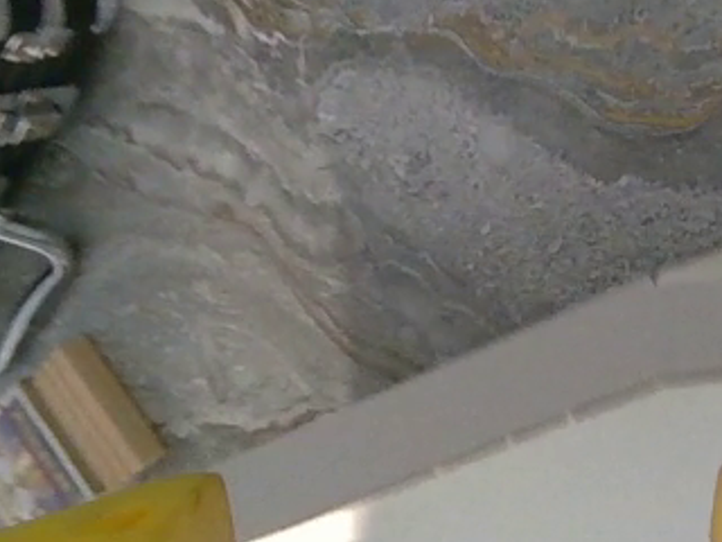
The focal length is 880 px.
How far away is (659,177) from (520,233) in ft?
0.154

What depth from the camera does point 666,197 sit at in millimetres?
234

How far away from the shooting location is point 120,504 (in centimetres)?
8.9

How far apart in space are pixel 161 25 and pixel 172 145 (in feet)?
0.142

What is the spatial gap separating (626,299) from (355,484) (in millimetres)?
62

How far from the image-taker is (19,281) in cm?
40.2

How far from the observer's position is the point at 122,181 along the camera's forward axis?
350 millimetres

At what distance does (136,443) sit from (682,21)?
0.267 meters

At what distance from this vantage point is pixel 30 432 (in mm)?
396

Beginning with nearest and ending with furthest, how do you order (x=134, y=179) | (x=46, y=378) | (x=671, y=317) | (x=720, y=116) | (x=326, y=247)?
1. (x=671, y=317)
2. (x=720, y=116)
3. (x=326, y=247)
4. (x=134, y=179)
5. (x=46, y=378)

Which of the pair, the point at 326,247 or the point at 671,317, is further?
the point at 326,247

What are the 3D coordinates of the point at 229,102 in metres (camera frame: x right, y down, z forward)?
(-0.046, -0.059, 0.310)

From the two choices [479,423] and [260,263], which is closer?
[479,423]

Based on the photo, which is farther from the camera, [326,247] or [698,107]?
[326,247]

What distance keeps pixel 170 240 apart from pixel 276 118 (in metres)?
0.074

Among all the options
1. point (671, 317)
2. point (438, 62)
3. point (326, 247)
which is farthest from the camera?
point (326, 247)

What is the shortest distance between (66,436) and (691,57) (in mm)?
295

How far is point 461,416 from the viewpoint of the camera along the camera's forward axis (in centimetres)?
16.2

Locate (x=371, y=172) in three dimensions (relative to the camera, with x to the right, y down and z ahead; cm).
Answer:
(0.4, -3.2, 28.6)

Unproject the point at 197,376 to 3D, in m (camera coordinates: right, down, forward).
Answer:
(-0.063, 0.040, 0.358)

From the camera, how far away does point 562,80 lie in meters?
0.241

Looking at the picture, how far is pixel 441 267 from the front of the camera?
0.282 meters

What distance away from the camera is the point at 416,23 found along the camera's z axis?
261 mm
